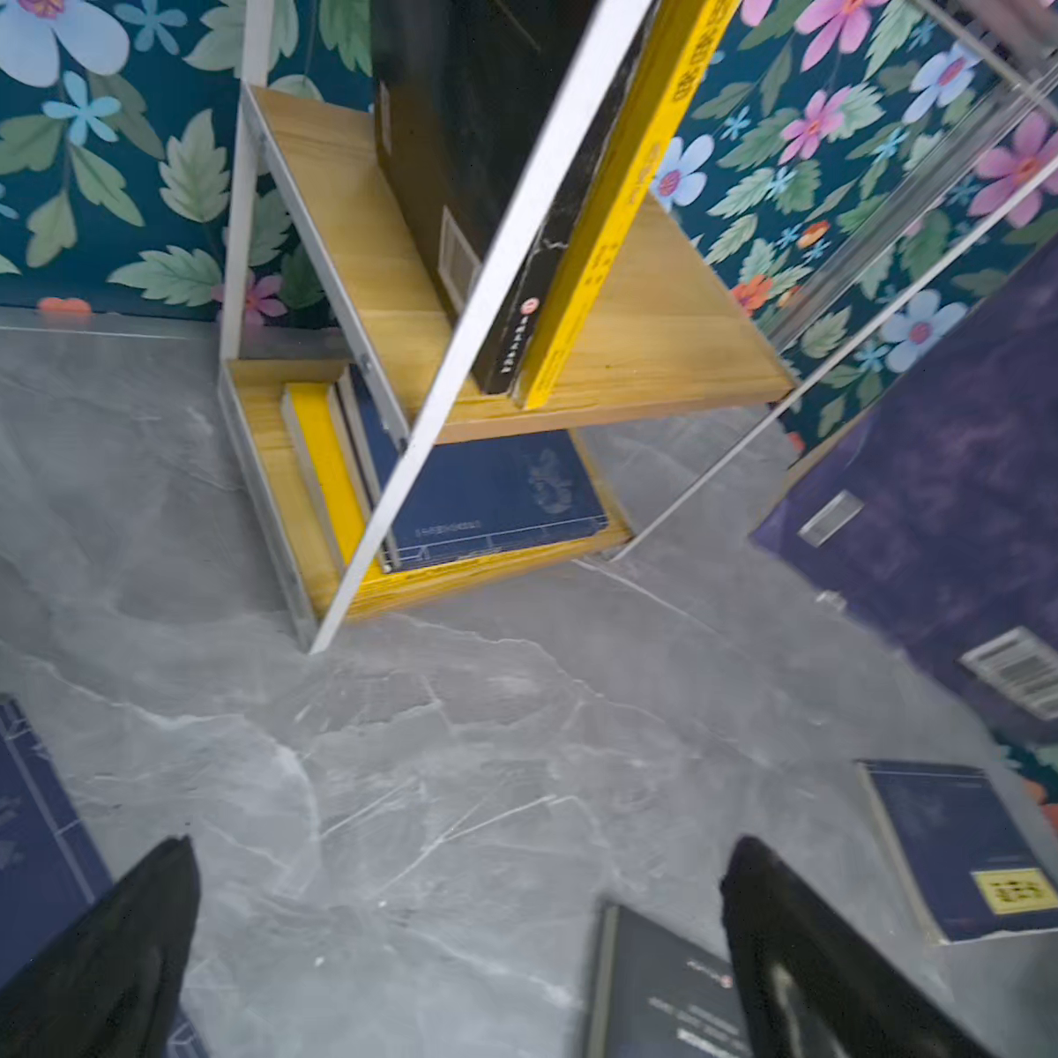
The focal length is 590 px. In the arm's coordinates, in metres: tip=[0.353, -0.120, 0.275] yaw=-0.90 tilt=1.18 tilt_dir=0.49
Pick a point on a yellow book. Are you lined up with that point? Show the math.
Yellow book: at (673, 53)
Going straight down, the gripper lands at: (241, 988)
Offset right in the image ≈ 0.023 m
Offset up in the image ≈ 0.156 m
Image right, in the arm's axes = (cos(yaw), sin(yaw)) = (cos(-0.90), sin(-0.90)) = (0.622, -0.783)
Image up, in the arm's axes = (-sin(yaw), cos(yaw)) = (0.783, 0.622)
Move = offset right × image right + offset up × image up = 0.023 × (0.622, -0.783) + 0.156 × (0.783, 0.622) = (0.136, 0.079) m
Goal = tip + move = (0.353, -0.120) + (0.136, 0.079) = (0.489, -0.041) m
Distance to move = √(0.136² + 0.079²) = 0.157 m
Lined up (within 0.02 m)? 0.157 ≥ 0.02, so no
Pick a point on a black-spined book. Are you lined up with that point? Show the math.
Black-spined book: at (467, 60)
Going straight down, the gripper lands at: (241, 988)
Offset right in the image ≈ -0.017 m (as if seen from straight overhead; perspective puts the point's pixel right of the landing spot)
Offset up in the image ≈ 0.201 m
Image right, in the arm's axes = (cos(yaw), sin(yaw)) = (cos(-0.90), sin(-0.90)) = (0.622, -0.783)
Image up, in the arm's axes = (-sin(yaw), cos(yaw)) = (0.783, 0.622)
Move = offset right × image right + offset up × image up = -0.017 × (0.622, -0.783) + 0.201 × (0.783, 0.622) = (0.147, 0.138) m
Goal = tip + move = (0.353, -0.120) + (0.147, 0.138) = (0.500, 0.018) m
Distance to move = √(0.147² + 0.138²) = 0.202 m
Lined up (within 0.02 m)? 0.202 ≥ 0.02, so no
